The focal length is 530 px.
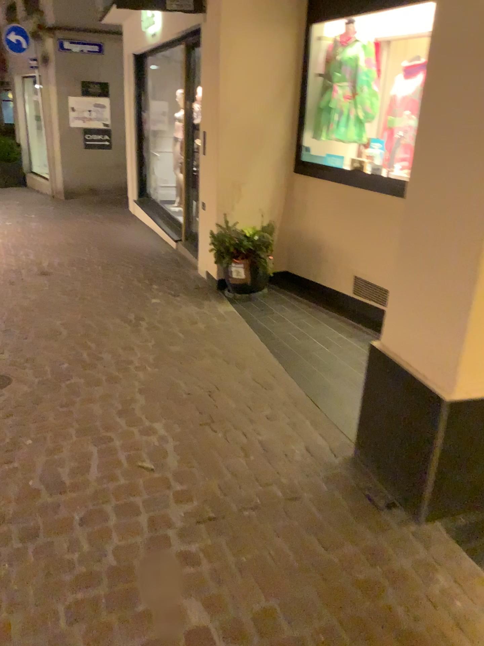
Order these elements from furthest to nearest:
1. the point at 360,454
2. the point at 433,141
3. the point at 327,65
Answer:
1. the point at 327,65
2. the point at 360,454
3. the point at 433,141

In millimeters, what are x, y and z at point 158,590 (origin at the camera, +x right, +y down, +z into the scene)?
(-253, 843, 1643)

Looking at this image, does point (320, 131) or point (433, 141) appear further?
point (320, 131)

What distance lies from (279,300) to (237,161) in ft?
4.04

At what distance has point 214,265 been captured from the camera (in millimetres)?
4664

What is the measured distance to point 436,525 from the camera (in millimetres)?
1894

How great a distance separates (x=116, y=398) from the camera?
2859mm

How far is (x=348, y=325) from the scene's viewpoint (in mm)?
3920

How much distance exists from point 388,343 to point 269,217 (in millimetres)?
2979

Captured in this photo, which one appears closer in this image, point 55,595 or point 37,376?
point 55,595

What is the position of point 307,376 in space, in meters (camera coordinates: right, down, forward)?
(0.39, 0.35, 3.12)

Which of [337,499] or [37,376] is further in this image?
[37,376]

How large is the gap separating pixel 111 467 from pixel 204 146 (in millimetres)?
3064

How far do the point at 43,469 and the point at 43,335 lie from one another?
1.67m

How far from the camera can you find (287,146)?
463 cm

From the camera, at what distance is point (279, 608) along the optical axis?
1.58m

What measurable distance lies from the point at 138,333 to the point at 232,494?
193 cm

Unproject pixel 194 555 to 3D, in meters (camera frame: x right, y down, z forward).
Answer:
(-0.16, 0.80, 1.78)

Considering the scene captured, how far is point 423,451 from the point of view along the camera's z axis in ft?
6.10

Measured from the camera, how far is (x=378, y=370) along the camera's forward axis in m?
2.09

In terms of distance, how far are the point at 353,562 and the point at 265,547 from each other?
29cm

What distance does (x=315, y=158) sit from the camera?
4.48 metres

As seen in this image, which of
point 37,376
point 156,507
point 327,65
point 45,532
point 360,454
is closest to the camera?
point 45,532
